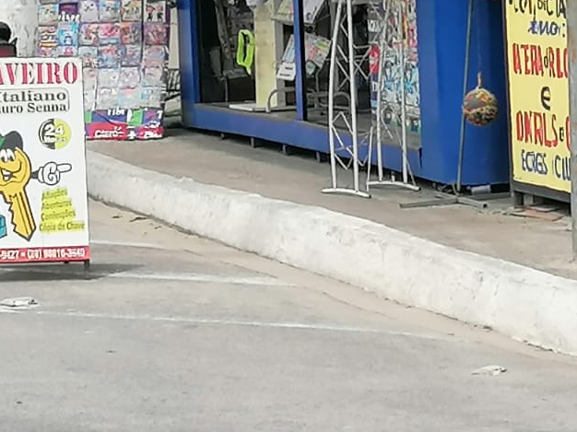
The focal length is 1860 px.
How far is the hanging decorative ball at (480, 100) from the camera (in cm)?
975.0
